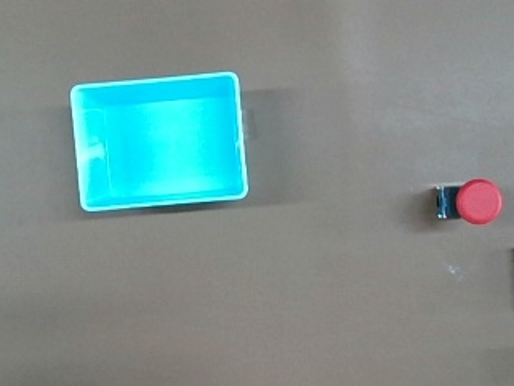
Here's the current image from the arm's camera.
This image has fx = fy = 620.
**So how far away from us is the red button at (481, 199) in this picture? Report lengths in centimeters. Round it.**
53 centimeters

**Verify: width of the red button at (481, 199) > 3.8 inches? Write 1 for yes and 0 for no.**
0

